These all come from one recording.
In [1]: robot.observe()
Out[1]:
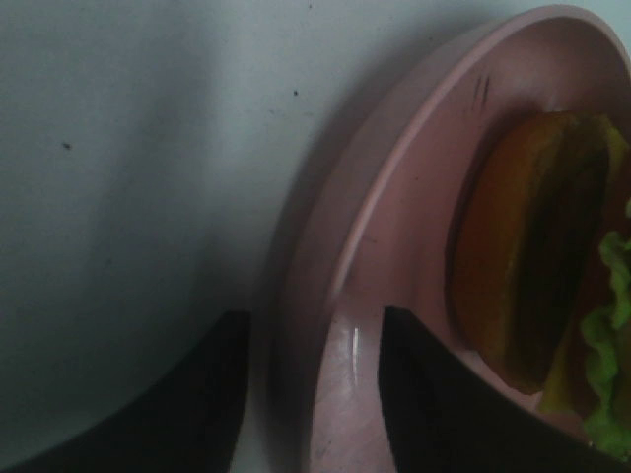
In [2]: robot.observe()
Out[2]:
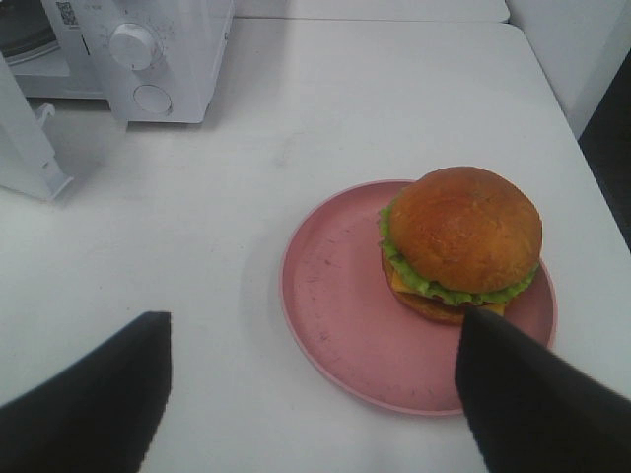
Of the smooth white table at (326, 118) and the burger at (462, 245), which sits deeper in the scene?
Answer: smooth white table
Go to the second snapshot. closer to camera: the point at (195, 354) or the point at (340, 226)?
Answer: point at (195, 354)
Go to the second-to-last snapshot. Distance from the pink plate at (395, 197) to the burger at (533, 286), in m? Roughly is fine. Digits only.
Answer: 0.05
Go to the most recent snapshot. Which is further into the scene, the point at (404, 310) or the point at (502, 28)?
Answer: point at (502, 28)
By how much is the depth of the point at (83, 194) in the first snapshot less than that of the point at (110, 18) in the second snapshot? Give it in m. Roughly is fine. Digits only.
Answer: 0.33
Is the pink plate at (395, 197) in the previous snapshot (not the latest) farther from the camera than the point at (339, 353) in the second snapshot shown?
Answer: No.
